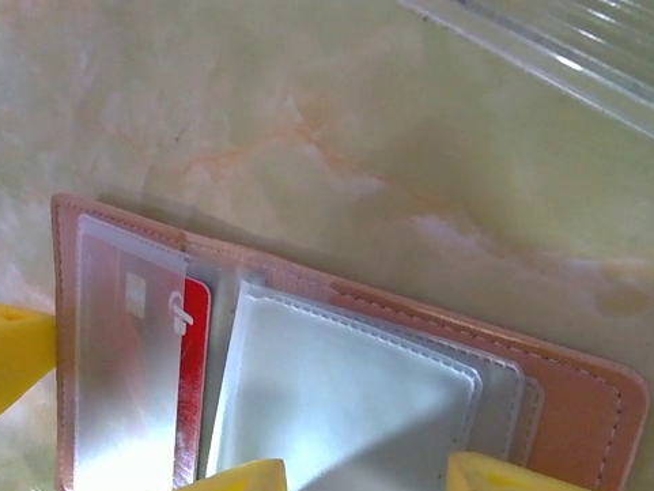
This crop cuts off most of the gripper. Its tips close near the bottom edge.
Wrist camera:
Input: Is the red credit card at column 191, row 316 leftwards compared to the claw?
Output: yes
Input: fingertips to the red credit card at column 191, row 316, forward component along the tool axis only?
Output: About 4.5 centimetres along the axis.
